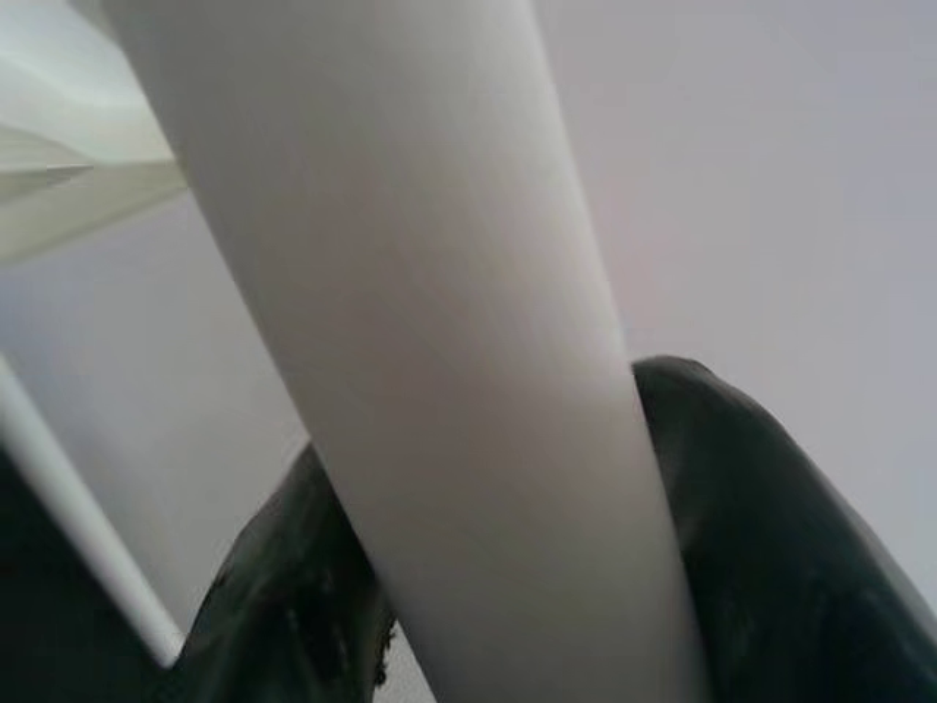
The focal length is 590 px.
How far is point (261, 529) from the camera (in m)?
0.063
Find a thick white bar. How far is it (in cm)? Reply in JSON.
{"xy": [437, 125], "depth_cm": 5.6}
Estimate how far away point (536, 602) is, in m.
0.061
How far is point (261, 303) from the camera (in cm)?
6.1
